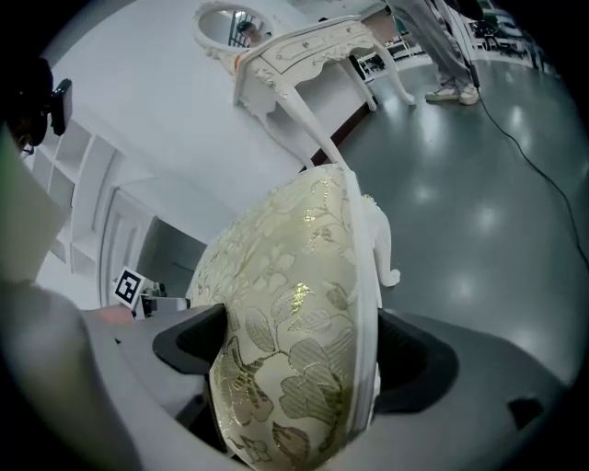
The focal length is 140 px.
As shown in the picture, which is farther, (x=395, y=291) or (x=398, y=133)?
(x=398, y=133)

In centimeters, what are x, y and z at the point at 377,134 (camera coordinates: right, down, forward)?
(56.2, -70.0, 73.5)

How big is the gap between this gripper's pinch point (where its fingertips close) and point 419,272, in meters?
0.461

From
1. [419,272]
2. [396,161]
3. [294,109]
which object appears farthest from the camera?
[396,161]

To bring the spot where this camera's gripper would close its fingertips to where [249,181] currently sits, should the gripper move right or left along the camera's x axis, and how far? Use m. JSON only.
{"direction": "left", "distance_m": 0.294}

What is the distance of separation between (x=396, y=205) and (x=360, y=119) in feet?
3.528

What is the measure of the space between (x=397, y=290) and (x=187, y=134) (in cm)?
124.3

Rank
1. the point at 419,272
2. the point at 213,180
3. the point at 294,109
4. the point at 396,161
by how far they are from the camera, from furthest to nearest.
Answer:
the point at 213,180 → the point at 396,161 → the point at 294,109 → the point at 419,272

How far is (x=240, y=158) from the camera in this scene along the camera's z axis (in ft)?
2.556

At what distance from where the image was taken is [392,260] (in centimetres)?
41.9

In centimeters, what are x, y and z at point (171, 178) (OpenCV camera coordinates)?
(-74.7, -35.6, 64.1)

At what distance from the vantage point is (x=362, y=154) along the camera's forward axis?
2.480 ft

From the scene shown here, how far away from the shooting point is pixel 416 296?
1.041 feet

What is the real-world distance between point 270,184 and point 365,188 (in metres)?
0.618

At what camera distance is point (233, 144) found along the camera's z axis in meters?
0.724

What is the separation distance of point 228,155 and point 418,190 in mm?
1008

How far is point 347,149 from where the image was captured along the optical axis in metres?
0.888

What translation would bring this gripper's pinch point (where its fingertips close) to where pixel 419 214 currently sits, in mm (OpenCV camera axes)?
(458, -136, 298)

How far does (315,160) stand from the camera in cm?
99.2

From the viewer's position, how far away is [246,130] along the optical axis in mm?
715

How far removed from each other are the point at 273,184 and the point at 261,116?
442 mm

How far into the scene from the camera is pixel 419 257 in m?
0.360

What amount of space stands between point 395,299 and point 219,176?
3.480 ft

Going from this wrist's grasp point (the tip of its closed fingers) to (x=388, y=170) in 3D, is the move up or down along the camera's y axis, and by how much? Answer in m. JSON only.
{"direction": "up", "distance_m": 0.383}

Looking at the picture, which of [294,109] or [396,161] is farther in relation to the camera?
[396,161]

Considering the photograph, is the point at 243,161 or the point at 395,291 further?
the point at 243,161

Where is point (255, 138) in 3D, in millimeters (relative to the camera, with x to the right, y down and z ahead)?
(-253, -633, 759)
